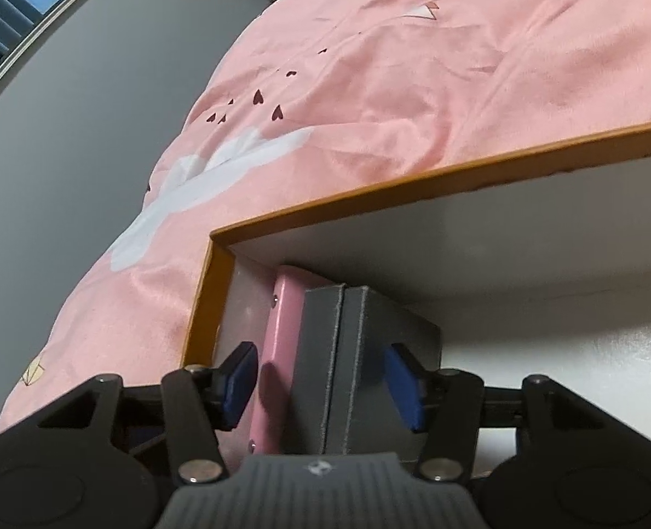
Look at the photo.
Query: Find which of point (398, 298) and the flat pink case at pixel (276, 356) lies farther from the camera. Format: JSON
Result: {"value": "point (398, 298)"}
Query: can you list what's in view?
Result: there's a pink case and a dark grey case in an open box with a brown rim, pink patterned fabric, a grey wall and a black gripper with blue finger pads.
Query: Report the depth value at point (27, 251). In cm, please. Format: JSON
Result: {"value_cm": 89.5}
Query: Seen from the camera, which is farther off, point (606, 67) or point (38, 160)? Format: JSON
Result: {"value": "point (38, 160)"}
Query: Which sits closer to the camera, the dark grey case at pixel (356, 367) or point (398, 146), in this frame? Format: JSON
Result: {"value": "dark grey case at pixel (356, 367)"}
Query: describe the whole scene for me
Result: a black gripper with blue pads is reaching into an open box with a white inside and an orange-brown rim. a pink case and a dark grey one stand side by side in the corner of the box. behind it there's pink fabric with white cloud shapes and little dark hearts, and a plain grey wall.
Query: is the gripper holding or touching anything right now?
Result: its open fingers are on either side of a pink case and a dark grey case, but it doesn't clearly have a grip on them.
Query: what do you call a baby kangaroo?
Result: a baby kangaroo is called a joey.
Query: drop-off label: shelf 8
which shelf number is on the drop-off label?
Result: shelf 8
